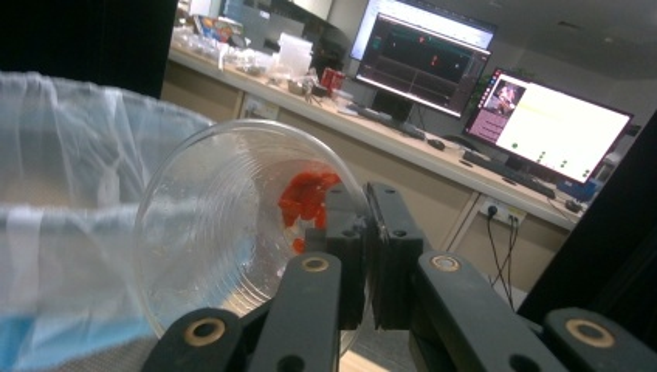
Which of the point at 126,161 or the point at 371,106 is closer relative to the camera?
the point at 126,161

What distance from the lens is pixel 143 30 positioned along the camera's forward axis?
108.3cm

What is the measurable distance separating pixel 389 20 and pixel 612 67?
2.79 metres

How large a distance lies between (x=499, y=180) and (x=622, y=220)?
45.3cm

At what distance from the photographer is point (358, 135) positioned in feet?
4.85

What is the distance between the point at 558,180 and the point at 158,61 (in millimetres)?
1744

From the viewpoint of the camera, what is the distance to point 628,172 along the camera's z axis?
0.98m

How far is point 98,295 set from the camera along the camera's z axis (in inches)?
7.11

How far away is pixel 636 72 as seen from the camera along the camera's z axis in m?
3.07

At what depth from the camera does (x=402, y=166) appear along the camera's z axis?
148.6cm

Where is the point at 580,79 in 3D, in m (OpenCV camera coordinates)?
(2.450, -1.038, 3.225)

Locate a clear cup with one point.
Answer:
(233, 233)

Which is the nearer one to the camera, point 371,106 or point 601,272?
point 601,272

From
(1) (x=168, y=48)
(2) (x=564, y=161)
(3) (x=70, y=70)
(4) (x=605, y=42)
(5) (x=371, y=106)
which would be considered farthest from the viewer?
(4) (x=605, y=42)

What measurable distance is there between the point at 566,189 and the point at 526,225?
33.1 cm

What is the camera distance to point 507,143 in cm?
161.2

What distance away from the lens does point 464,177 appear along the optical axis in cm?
139.1

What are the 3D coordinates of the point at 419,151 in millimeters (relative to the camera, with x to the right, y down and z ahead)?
(391, -153, 1430)
